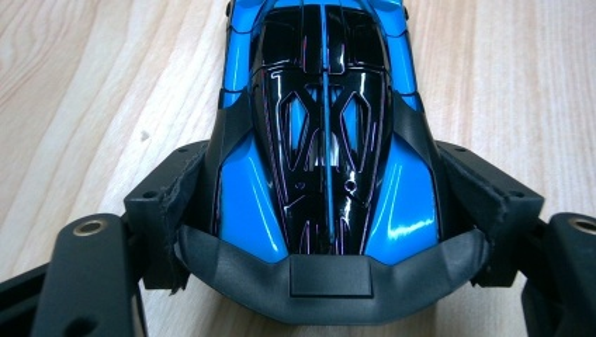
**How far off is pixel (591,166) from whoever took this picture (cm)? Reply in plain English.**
Seen from the camera, pixel (591,166) lies at a depth of 11.4 centimeters.

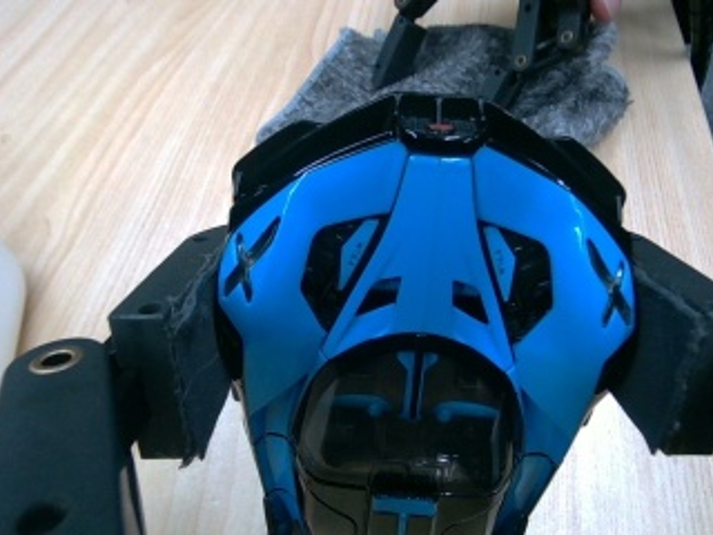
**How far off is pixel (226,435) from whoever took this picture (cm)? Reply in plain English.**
Seen from the camera, pixel (226,435) lies at a depth of 19.7 centimeters.

